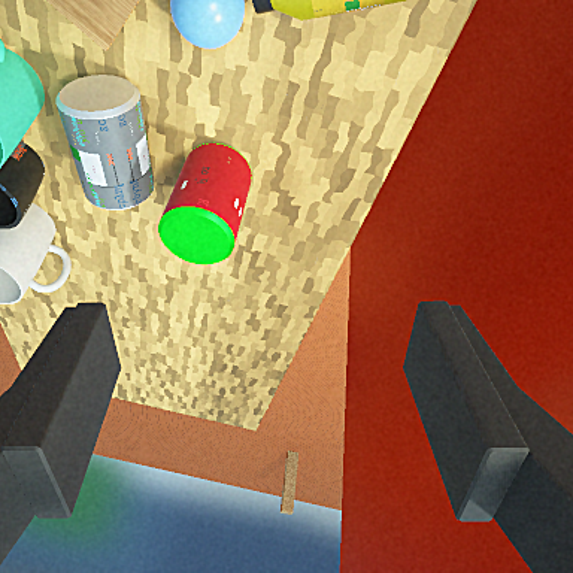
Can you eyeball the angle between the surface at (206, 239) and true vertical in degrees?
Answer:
approx. 90°
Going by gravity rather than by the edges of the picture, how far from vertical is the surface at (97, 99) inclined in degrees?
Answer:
approx. 0°
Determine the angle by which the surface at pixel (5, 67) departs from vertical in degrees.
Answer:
approx. 5°
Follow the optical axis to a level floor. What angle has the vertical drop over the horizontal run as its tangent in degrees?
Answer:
approx. 40°
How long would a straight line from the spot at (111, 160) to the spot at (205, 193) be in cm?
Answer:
approx. 9.4 cm
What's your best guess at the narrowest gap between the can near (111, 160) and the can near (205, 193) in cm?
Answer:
approx. 2.8 cm
